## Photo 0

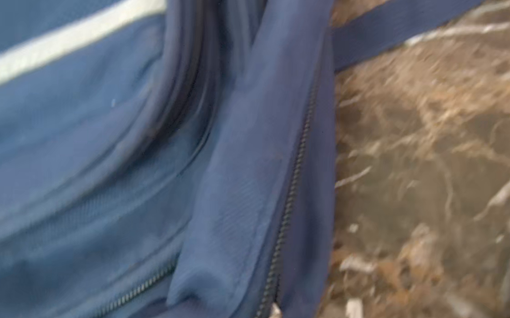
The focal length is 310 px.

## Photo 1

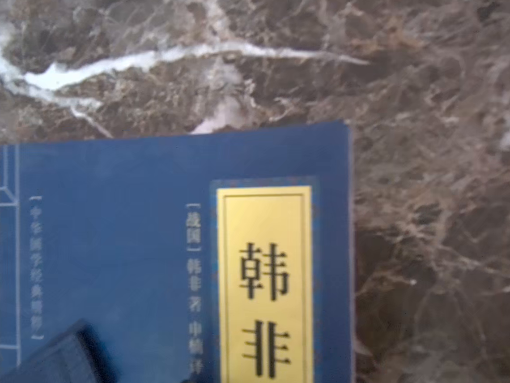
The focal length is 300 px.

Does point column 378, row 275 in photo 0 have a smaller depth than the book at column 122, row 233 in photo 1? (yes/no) No.
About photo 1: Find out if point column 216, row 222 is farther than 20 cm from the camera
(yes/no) No.
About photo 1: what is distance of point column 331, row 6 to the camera 10.2 cm.
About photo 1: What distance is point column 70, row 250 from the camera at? 10.5 cm.
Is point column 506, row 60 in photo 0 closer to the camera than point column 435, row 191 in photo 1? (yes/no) No.
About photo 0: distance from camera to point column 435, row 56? 14.3 cm.
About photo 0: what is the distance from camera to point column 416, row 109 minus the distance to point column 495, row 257 2.8 cm.
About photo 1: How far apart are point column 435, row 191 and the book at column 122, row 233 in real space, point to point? 10.1 cm.
